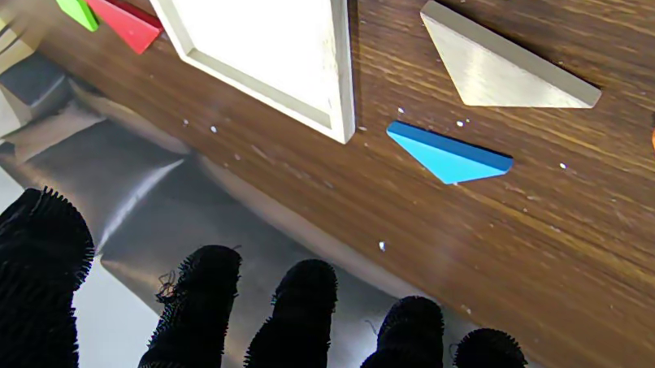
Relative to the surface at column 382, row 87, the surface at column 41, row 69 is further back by 556 mm.
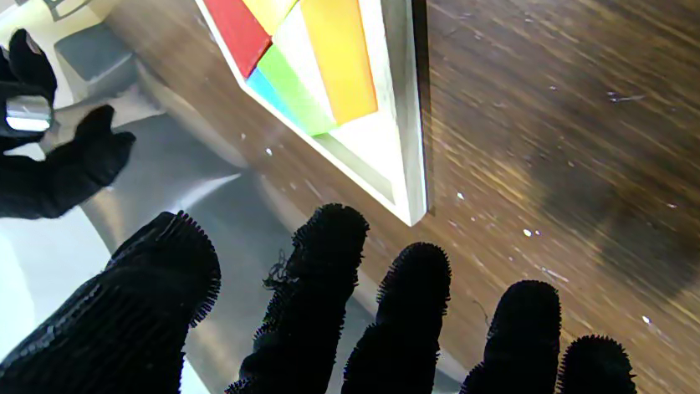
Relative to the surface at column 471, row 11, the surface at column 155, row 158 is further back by 555 mm.
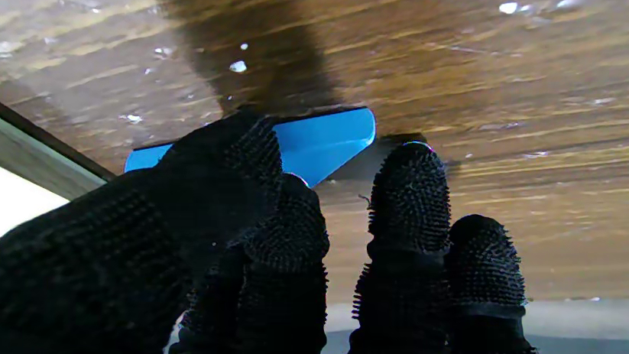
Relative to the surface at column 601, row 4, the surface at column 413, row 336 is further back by 39 mm.
